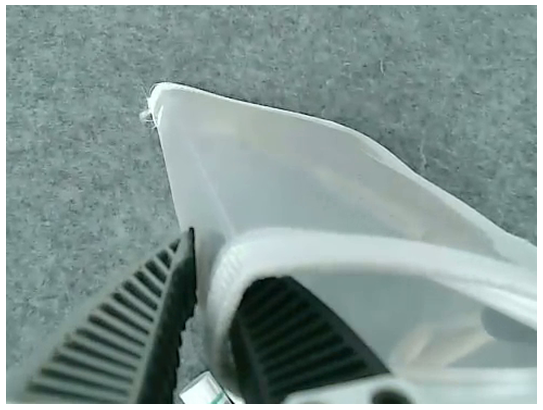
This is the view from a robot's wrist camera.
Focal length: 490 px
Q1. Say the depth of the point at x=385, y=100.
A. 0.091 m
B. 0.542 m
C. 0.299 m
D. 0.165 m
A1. C.

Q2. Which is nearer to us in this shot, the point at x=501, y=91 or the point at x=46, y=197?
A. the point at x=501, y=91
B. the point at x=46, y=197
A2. B.

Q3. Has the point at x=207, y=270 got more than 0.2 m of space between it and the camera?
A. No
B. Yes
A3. A.

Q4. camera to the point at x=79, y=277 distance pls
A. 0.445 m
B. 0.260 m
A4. B.

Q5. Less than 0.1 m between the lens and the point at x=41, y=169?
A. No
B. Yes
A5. A.

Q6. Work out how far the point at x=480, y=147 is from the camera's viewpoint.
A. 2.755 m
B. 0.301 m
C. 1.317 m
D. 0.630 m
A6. B.

